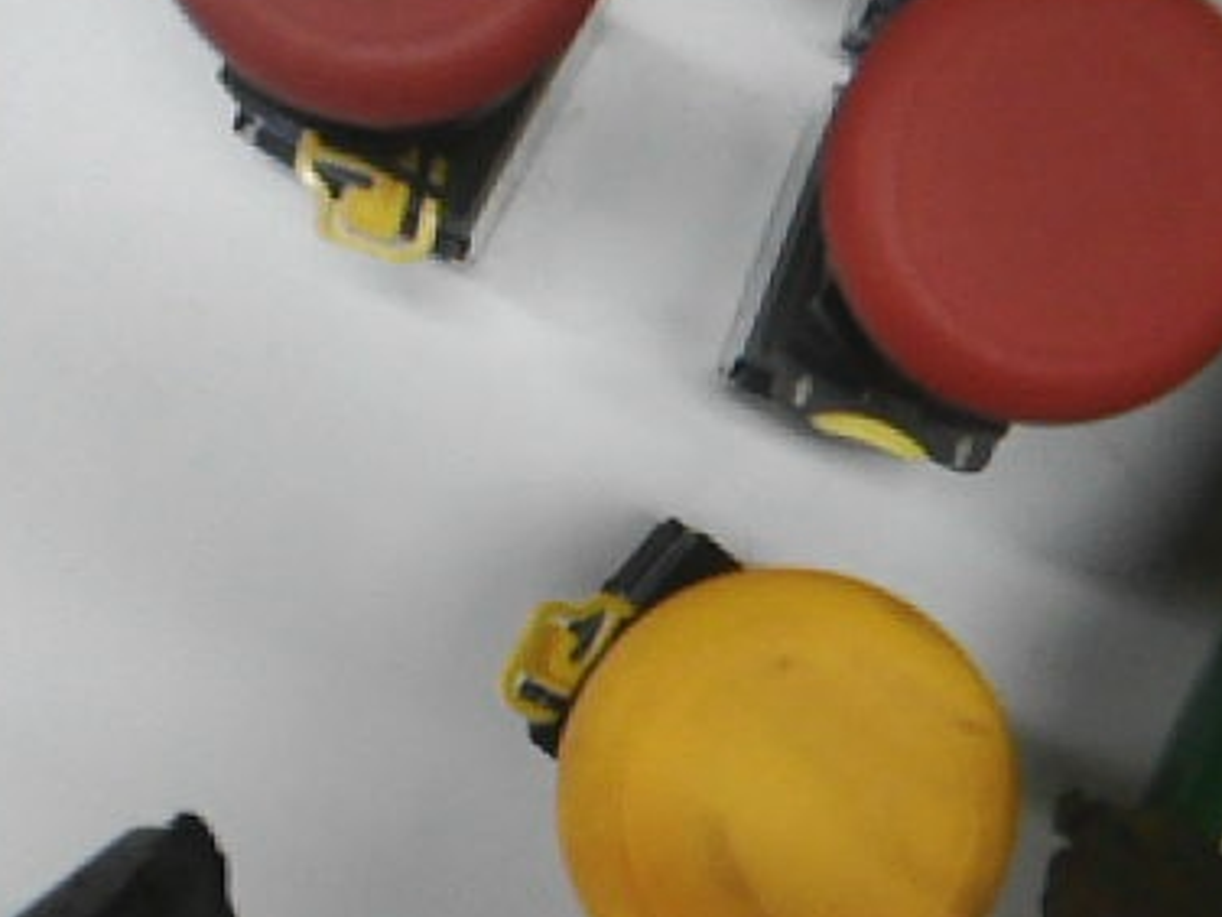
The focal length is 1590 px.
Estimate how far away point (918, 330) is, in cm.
13.0
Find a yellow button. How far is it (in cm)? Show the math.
Position in the image: (784, 759)
Endpoints: (560, 799), (1015, 799)
Apparent span = 1015 - 560 = 455 px
Real span ≈ 3.8 cm
Distance from the camera = focal length · real span / apparent span = 1590 · 3.8 / 455 = 13.3 cm
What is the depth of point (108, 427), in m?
0.20
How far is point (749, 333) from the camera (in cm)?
18.4
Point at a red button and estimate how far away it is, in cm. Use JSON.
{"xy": [1054, 206], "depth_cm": 13.0}
